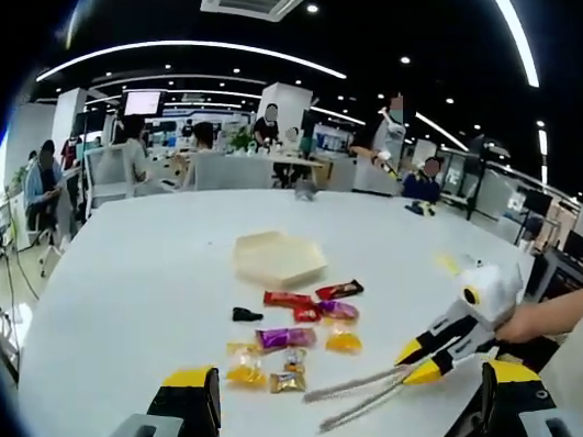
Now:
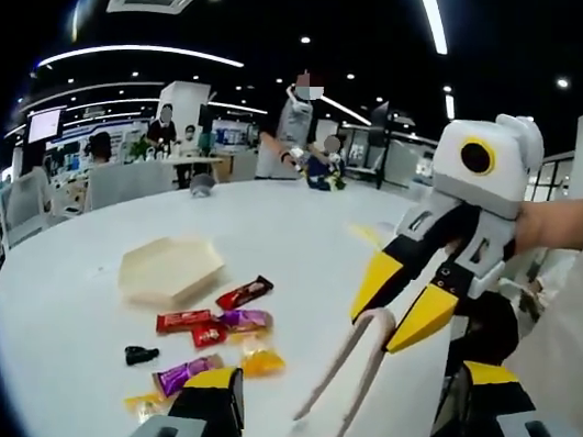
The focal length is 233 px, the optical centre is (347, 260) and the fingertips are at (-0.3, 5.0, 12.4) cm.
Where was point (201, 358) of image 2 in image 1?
[299, 328]
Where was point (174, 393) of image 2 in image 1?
[271, 347]
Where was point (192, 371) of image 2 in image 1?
[290, 335]
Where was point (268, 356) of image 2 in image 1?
[351, 338]
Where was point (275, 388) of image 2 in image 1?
[350, 362]
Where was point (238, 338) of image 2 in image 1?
[330, 321]
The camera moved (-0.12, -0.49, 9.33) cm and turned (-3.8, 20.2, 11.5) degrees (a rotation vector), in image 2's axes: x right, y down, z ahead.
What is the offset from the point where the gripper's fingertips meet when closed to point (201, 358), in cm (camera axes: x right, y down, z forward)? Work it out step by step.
Match in image 1: (299, 328)
Lens distortion: too large to triangulate
Depth by eye ≈ 20.0 cm
Right of the camera ≈ -15.8 cm
Down from the camera ≈ 10.6 cm
From the fingertips = (right, down, depth) - fingertips = (-15.8, 10.6, 20.0) - (-0.3, 5.0, 12.4) = (-15.5, 5.6, 7.6) cm
Would the fingertips close on that exact spot? no
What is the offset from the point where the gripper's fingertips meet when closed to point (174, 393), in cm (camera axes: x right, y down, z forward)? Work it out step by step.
Match in image 1: (271, 347)
Lens distortion: too large to triangulate
Depth by eye ≈ 15.4 cm
Right of the camera ≈ -17.2 cm
Down from the camera ≈ 13.2 cm
From the fingertips = (right, down, depth) - fingertips = (-17.2, 13.2, 15.4) - (-0.3, 5.0, 12.4) = (-16.9, 8.2, 3.0) cm
Would the fingertips close on that exact spot? no
